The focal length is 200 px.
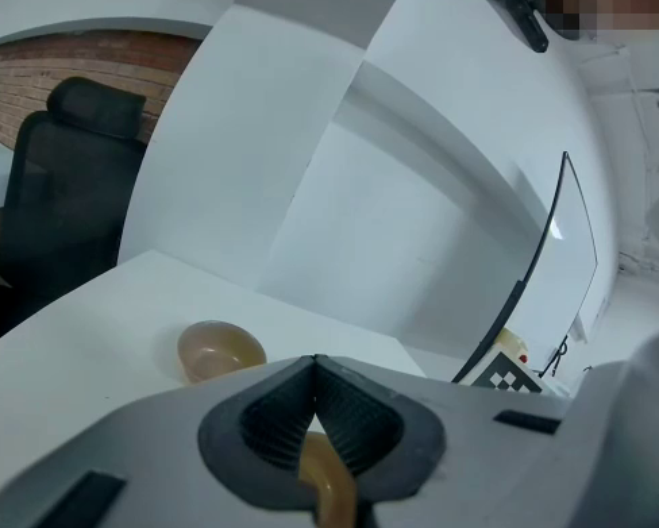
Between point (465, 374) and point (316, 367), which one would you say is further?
point (465, 374)

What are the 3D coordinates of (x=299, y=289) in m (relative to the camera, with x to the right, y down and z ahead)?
(-0.108, 0.093, 0.721)

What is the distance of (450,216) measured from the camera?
30.32 inches

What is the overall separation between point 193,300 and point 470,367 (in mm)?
825

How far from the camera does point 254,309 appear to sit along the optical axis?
432 mm

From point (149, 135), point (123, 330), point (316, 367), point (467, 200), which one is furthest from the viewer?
point (467, 200)

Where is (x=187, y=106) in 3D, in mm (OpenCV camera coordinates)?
(-335, -386, 344)

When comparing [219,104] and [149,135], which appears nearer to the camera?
[219,104]

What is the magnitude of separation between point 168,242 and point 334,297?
0.572 metres

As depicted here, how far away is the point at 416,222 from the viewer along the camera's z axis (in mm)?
744

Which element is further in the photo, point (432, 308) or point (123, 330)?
point (432, 308)

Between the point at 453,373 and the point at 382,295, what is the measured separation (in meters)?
0.819

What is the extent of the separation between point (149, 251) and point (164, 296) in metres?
0.184

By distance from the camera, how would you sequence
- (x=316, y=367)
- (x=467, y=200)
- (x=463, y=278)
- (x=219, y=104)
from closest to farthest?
(x=316, y=367) → (x=219, y=104) → (x=467, y=200) → (x=463, y=278)

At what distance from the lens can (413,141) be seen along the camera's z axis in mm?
655

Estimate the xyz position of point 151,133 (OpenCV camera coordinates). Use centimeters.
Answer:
(-58.5, -44.5, 46.0)

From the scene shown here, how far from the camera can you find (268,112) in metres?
0.396

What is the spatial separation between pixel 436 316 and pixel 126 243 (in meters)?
1.204

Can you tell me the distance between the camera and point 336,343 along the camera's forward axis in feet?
1.570

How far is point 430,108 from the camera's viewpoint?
504 mm

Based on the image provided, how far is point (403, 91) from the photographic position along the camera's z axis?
48.1 cm

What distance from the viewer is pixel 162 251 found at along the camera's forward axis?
0.425 metres

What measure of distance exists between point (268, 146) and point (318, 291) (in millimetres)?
500
